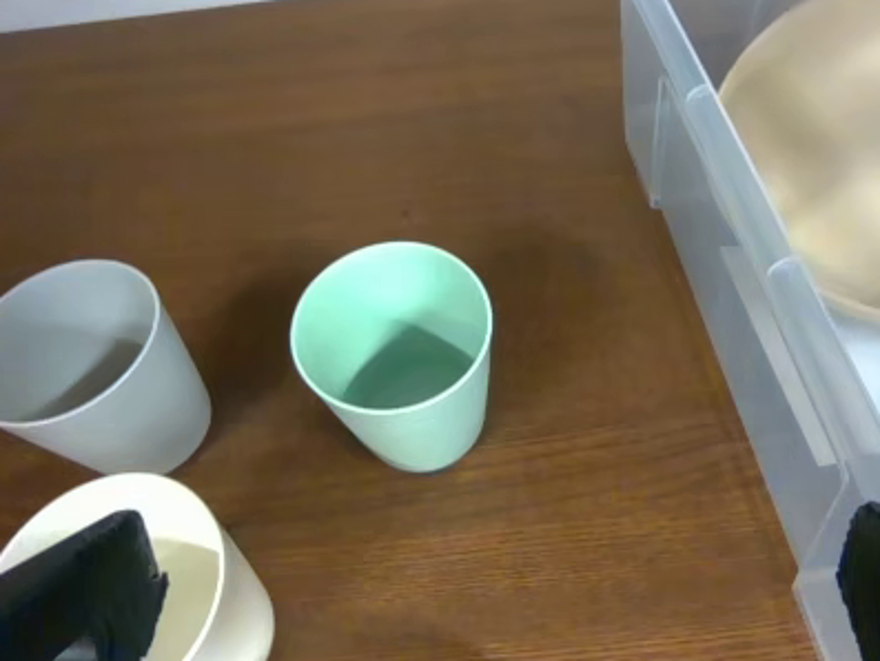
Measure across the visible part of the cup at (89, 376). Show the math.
True span ≈ 7.6 cm
Edges: (57, 451), (136, 270)
Span in pixels = √((136 − 57)² + (451 − 270)²) = 197 px
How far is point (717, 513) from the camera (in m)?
0.305
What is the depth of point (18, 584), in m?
0.072
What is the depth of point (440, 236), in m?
0.406
